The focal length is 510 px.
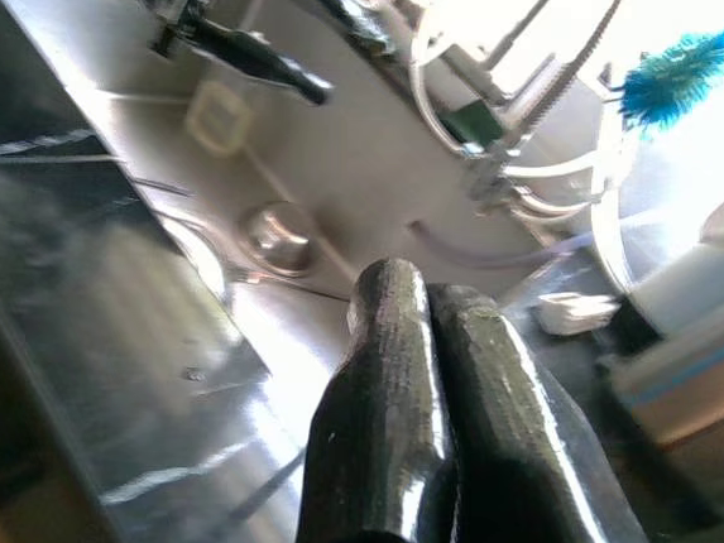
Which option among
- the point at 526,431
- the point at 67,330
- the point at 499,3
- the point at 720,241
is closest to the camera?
the point at 526,431

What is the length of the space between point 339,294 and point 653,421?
15.65 inches

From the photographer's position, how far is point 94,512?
0.144 metres

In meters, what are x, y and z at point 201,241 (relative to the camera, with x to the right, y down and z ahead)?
(-0.187, -0.035, 0.578)

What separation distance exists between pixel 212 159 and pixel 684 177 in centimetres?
57.5

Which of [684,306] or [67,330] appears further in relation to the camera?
[684,306]

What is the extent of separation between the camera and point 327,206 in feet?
2.317

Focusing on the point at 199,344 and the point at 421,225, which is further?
the point at 421,225

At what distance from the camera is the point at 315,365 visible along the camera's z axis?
0.553 meters

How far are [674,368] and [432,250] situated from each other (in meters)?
0.325

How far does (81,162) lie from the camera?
0.237 m

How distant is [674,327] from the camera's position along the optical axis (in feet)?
1.399

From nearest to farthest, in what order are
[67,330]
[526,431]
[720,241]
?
[526,431], [67,330], [720,241]

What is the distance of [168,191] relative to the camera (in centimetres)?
61.8

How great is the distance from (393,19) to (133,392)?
0.590 m

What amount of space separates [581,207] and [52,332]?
41.8 centimetres

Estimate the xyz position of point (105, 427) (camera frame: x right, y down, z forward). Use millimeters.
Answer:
(-85, 52, 162)

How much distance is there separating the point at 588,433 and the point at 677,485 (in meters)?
0.343

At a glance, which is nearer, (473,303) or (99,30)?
(473,303)

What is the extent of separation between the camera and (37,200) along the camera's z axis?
20.9 centimetres

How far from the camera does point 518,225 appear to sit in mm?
553

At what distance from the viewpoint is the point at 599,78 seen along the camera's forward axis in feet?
1.650

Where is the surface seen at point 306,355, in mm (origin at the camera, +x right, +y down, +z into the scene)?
(-62, 93, 556)
